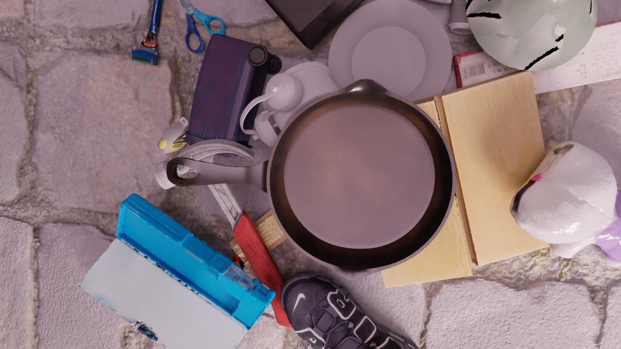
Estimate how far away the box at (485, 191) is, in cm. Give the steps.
Opposite edges: (464, 87), (464, 276)
True size ~ 26.0 cm
Apparent size = 276 - 87 = 189 px
Focal length ~ 450 px
Depth = focal length * true size / apparent size = 450 * 26.0 / 189 = 61.9 cm
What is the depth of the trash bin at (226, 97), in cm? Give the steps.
Opposite edges: (221, 35), (191, 144)
True size ~ 16.4 cm
Apparent size = sqrt((221 - 191)**2 + (144 - 35)**2) = 113 px
Depth = focal length * true size / apparent size = 450 * 16.4 / 113 = 65.3 cm
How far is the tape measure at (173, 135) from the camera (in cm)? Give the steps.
Opposite edges: (160, 149), (188, 121)
True size ~ 5.9 cm
Apparent size = sqrt((188 - 160)**2 + (149 - 121)**2) = 40 px
Depth = focal length * true size / apparent size = 450 * 5.9 / 40 = 66.4 cm
